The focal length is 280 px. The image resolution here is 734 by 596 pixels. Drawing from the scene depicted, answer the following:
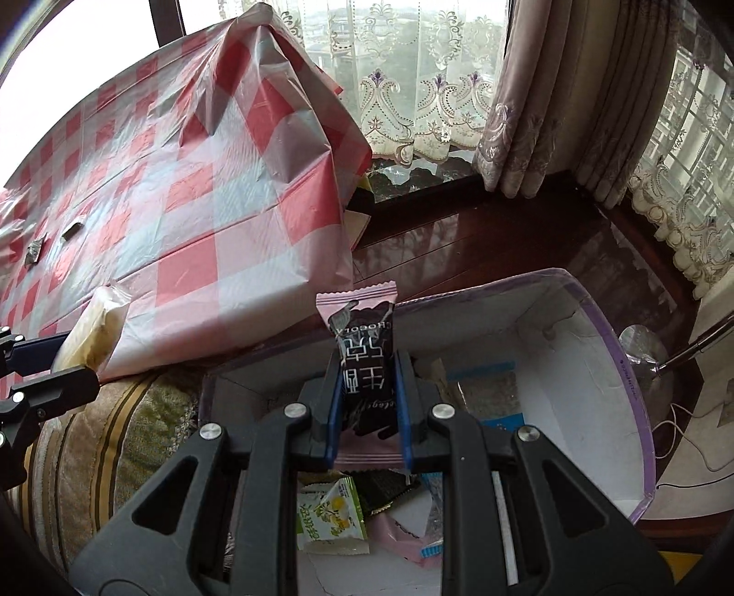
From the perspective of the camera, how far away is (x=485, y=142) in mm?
900

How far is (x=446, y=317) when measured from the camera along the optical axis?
0.715 feet

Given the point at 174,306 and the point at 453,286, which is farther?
the point at 453,286

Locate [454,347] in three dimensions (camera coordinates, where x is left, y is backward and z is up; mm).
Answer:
(-89, -285, -65)

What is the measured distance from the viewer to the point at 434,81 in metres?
0.734

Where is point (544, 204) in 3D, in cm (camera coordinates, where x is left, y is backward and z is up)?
(-85.9, -117.1, 40.3)

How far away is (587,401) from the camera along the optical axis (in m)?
0.198

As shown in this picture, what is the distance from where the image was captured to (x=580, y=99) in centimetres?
71.2

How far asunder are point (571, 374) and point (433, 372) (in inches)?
5.74

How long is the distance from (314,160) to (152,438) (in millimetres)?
223

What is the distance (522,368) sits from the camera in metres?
0.271

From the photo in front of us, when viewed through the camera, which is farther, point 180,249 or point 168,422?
point 180,249

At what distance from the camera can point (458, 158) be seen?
3.532ft

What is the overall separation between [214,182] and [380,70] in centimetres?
74.9

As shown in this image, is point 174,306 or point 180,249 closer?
point 174,306

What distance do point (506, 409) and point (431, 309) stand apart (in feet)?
0.465

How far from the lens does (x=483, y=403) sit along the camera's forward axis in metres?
0.237
